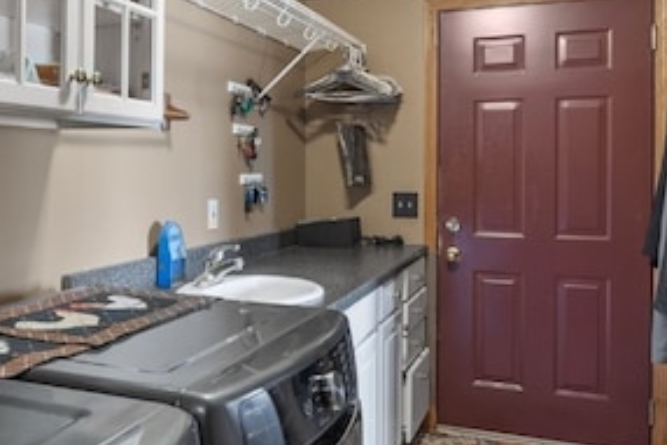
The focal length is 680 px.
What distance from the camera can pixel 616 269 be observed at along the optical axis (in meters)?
3.23

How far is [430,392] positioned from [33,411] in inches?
107

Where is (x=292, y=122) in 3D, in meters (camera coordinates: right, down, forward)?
(-0.22, -0.51, 3.42)

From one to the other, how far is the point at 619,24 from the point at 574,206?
2.68 ft

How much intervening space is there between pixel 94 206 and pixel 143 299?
0.47 m

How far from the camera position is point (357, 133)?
11.2 feet

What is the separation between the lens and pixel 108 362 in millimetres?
1074

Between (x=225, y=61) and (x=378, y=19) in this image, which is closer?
(x=225, y=61)

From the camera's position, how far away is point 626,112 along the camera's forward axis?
3160mm

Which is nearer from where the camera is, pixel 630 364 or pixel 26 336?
pixel 26 336

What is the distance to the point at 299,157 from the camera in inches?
138

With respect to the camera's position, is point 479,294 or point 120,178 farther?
point 479,294

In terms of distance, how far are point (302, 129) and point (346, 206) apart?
459 mm

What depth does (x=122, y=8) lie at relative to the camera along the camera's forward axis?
147 centimetres

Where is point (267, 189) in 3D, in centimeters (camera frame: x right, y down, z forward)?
(-32, -15, 307)

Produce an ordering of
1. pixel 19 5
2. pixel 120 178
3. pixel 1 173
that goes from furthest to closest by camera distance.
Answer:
pixel 120 178
pixel 1 173
pixel 19 5

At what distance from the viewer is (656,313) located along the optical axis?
2.35 meters

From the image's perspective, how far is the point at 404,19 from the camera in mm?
3394

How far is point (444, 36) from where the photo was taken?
336 centimetres

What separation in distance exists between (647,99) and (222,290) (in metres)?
2.07

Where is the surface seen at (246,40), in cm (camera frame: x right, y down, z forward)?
(-38, -78, 285)

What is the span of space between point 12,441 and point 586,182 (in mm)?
2898

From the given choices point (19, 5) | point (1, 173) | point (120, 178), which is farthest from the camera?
point (120, 178)
